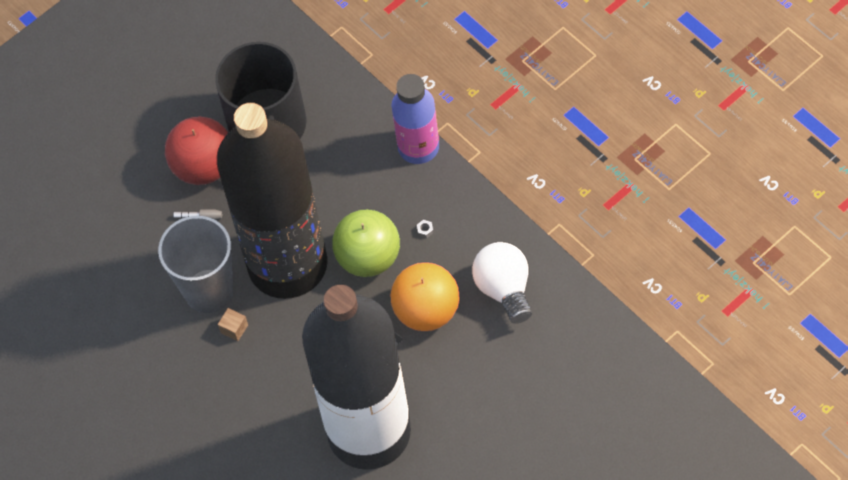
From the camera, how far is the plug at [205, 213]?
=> 2.55 m
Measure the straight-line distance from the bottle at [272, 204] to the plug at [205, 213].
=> 0.24 m
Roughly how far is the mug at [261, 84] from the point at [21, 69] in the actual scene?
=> 0.28 m
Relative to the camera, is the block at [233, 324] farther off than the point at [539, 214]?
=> No
